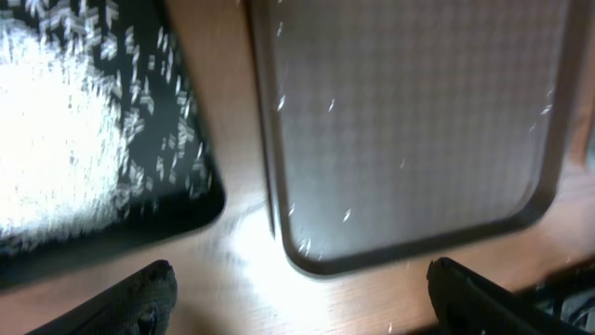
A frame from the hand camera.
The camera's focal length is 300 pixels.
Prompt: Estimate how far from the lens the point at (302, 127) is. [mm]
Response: 239

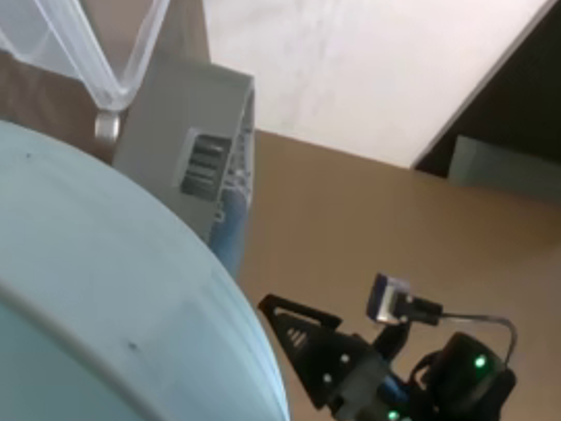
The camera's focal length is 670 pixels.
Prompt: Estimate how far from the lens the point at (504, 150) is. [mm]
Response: 1181

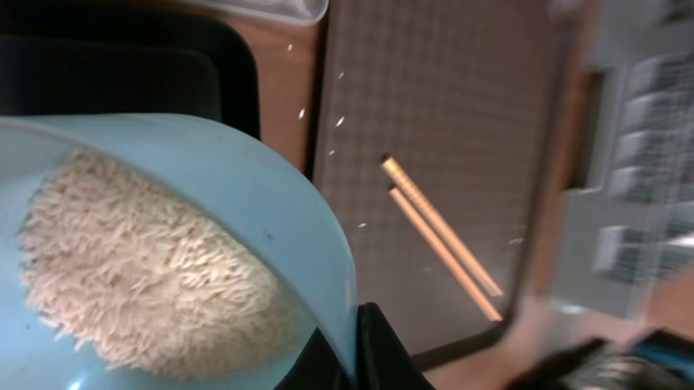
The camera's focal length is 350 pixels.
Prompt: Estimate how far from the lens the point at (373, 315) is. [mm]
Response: 82

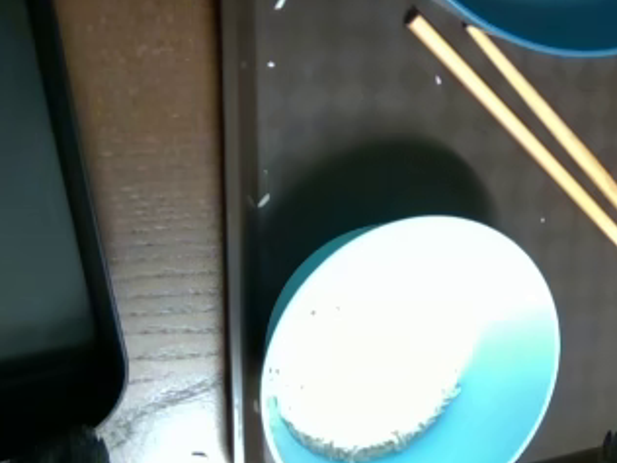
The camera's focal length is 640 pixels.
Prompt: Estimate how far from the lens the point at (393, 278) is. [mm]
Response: 264

